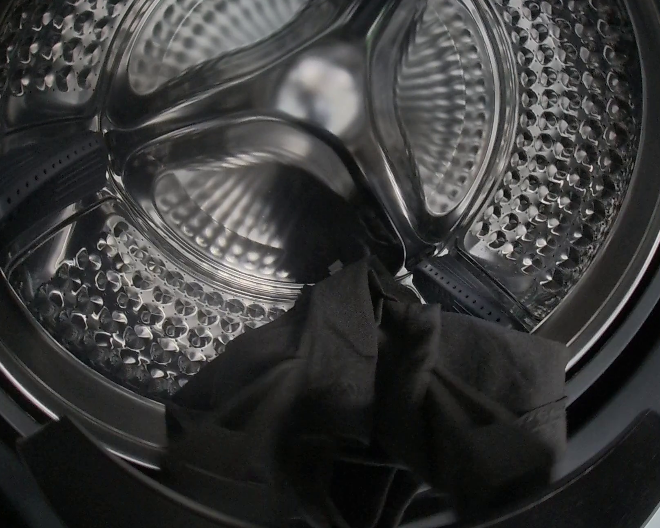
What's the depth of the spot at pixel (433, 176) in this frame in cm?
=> 23.2 centimeters
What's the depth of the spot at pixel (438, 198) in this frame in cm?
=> 25.1 centimeters
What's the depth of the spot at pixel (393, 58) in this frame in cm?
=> 13.6 centimeters
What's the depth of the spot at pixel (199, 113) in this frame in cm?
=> 15.6 centimeters
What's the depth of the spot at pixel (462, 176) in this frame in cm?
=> 23.5 centimeters
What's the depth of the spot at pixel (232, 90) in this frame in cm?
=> 14.7 centimeters
